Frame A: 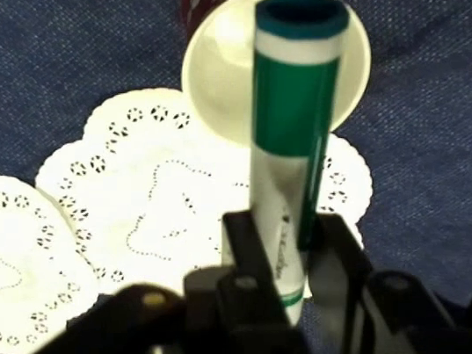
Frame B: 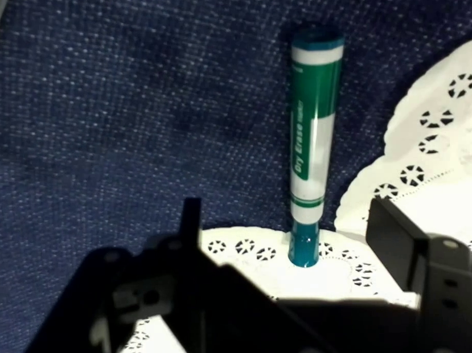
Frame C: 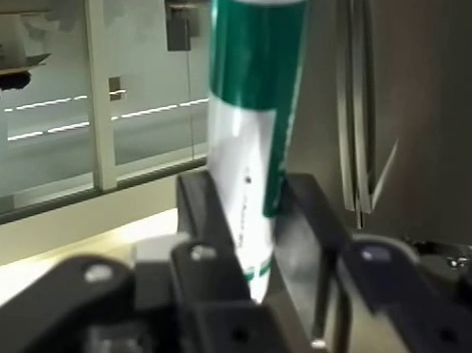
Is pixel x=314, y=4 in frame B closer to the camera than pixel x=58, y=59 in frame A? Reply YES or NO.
YES
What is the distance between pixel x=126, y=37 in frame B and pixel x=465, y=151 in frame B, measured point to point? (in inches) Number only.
7
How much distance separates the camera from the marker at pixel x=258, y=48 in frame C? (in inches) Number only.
6
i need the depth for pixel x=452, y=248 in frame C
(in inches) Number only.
117
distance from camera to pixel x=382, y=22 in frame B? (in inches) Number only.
6
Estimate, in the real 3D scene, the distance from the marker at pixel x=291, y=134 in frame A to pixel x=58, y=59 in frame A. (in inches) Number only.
12
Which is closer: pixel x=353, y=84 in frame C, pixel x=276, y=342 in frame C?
pixel x=276, y=342 in frame C
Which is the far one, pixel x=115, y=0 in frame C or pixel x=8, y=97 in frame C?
pixel x=115, y=0 in frame C
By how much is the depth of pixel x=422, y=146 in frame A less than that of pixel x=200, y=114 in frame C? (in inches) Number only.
234
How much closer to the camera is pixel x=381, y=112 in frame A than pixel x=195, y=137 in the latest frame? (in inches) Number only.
232
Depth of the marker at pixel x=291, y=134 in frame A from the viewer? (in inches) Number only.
6
